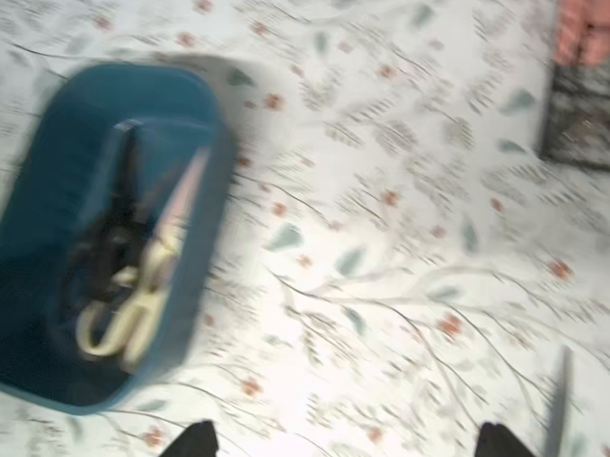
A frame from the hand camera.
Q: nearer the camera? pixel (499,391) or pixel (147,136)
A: It looks like pixel (499,391) is nearer.
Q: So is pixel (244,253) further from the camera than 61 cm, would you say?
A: No.
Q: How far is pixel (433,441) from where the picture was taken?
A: 25.6 cm from the camera.
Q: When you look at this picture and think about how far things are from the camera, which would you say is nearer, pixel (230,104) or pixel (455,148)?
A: I'd say pixel (455,148).
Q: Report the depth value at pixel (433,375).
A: That's 26.6 cm.
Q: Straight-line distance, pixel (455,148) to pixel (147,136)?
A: Just about 28.8 cm.
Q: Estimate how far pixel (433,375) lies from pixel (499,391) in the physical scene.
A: It's about 4.8 cm.
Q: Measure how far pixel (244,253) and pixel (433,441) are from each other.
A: 20.5 cm or so.
